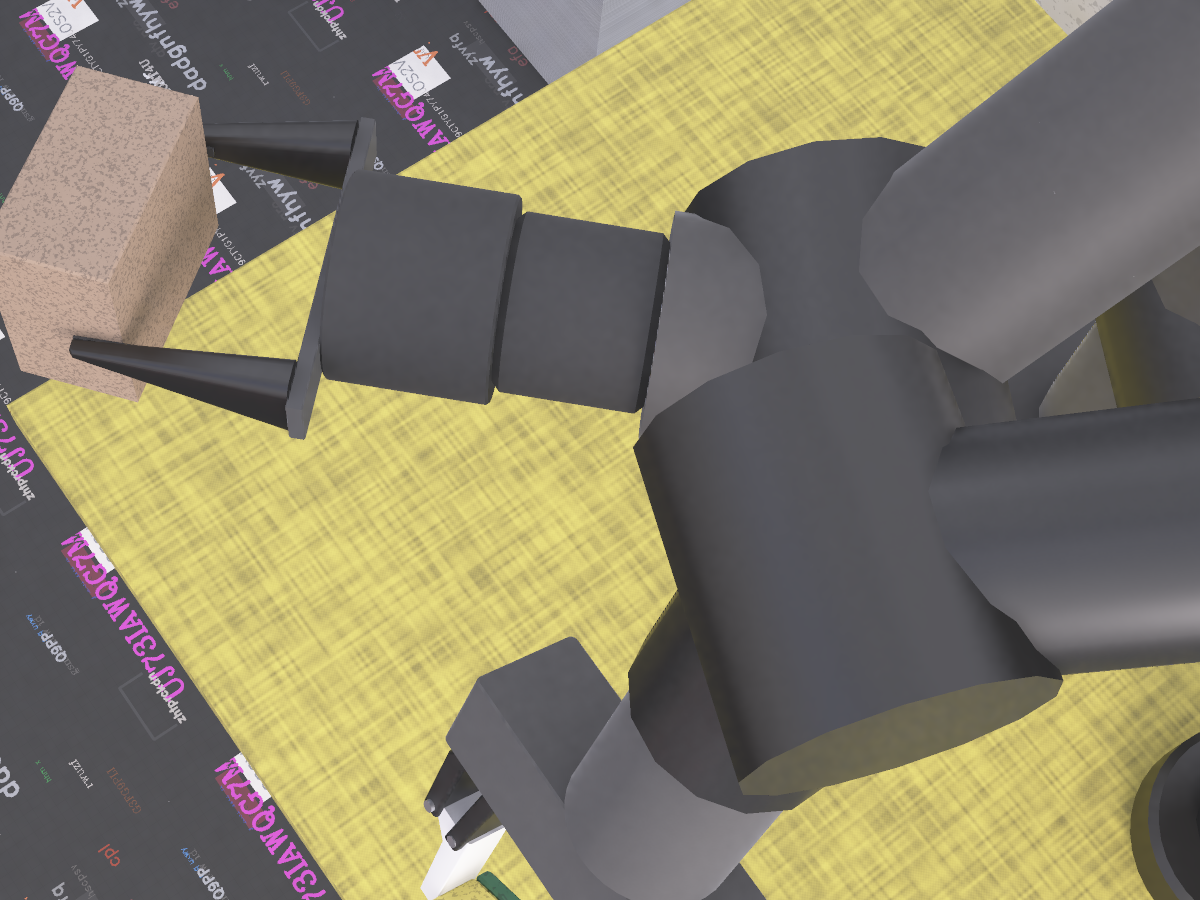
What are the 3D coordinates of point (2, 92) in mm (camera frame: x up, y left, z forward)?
(400, 669, 2140)

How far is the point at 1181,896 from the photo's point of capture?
3.054 ft

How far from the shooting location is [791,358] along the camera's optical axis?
18.23 inches

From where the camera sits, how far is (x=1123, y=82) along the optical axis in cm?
60.4

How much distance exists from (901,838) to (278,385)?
0.459 metres

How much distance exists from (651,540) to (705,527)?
1.807ft

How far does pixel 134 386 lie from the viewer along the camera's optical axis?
0.701 m

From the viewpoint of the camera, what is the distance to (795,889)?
951 millimetres

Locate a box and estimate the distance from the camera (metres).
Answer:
(105, 226), 0.653 metres

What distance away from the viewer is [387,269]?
660 mm

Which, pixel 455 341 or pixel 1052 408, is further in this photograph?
pixel 1052 408

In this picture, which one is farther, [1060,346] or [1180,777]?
[1060,346]

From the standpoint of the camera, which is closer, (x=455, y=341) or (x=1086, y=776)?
(x=455, y=341)

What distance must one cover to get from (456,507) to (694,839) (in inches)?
19.50

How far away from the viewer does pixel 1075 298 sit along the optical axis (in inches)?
24.98

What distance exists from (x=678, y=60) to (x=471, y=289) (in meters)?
0.512

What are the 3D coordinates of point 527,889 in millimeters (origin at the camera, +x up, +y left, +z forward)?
(-216, 36, 941)

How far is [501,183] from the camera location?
3.581ft
